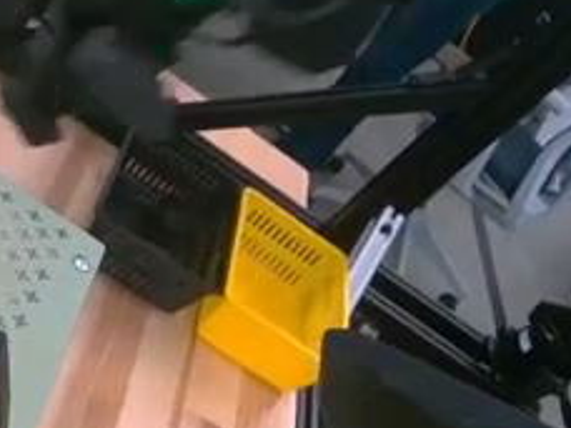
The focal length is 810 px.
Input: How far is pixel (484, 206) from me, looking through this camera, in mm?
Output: 2566 mm
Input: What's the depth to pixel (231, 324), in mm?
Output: 604 mm
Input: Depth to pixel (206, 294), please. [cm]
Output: 59.1 cm
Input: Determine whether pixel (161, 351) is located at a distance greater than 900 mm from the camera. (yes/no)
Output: no
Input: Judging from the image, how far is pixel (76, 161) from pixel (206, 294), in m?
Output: 0.172 m
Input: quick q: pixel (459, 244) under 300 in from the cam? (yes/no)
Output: yes
